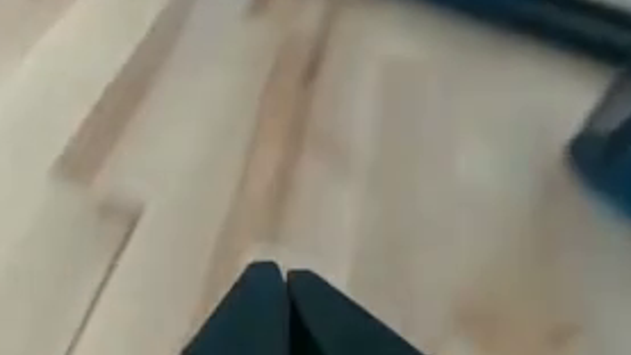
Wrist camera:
Prompt: Would you say the surface at [297, 317] is behind the surface at [625, 278], depth-wise, from the camera's view?
Response: no

Prompt: Checking: how far is the surface at [418, 237] from my camera right now?
Response: roughly 13.3 in

Prompt: depth from camera for the surface at [479, 228]
Response: roughly 14.0 in

